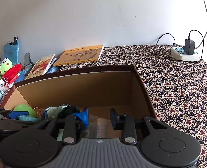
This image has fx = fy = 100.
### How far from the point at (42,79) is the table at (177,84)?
~39.3 cm

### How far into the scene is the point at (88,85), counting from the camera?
~23.1 cm

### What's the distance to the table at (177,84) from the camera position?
~27.7 cm

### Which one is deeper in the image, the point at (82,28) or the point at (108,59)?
the point at (82,28)

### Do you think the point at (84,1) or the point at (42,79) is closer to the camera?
the point at (42,79)

